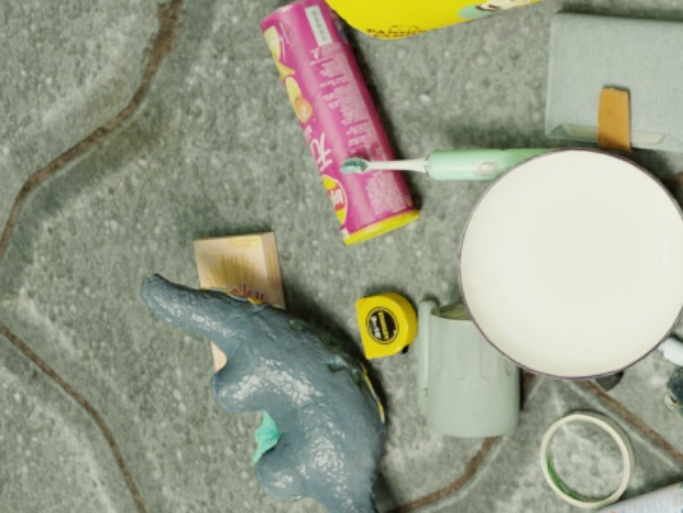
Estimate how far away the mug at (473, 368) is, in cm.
123.1
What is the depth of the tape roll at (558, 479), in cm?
122.1
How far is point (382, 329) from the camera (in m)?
1.267
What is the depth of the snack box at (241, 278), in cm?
136.3
